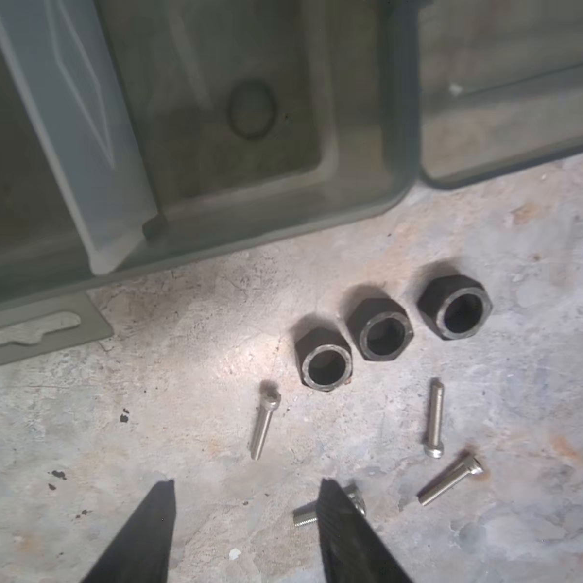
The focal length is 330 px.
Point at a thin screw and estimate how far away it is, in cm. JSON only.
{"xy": [471, 466], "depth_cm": 16.1}
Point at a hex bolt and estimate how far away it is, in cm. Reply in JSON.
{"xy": [270, 399], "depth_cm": 14.0}
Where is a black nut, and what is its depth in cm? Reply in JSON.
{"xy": [454, 304], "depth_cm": 12.7}
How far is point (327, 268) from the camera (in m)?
0.12
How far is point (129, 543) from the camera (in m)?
0.07
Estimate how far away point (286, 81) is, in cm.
10.1
